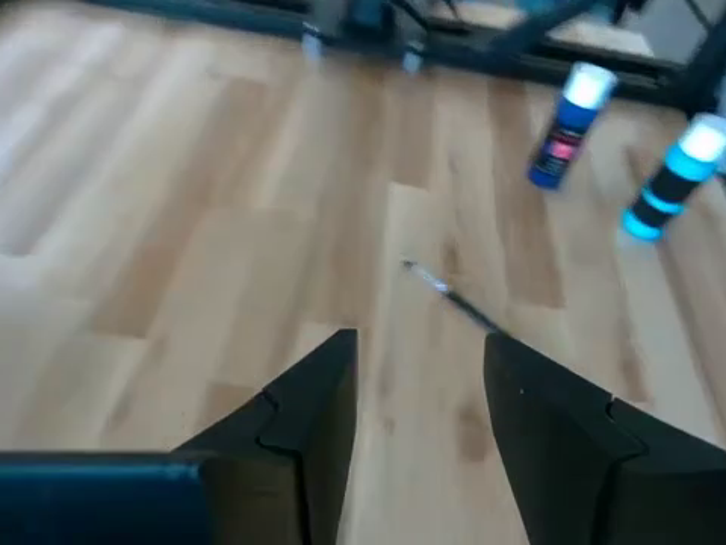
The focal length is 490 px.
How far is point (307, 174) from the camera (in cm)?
39.4
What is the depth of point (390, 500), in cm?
25.1
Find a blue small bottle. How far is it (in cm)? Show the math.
Position in the image: (592, 82)
Opposite edges: (539, 184), (598, 67)
Apparent size = sqrt((598 - 539)^2 + (184 - 67)^2) = 131 px
Real size ≈ 10.0 cm
Depth = focal length * real size / apparent size = 490 * 10.0 / 131 = 37.4 cm
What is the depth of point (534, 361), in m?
0.09
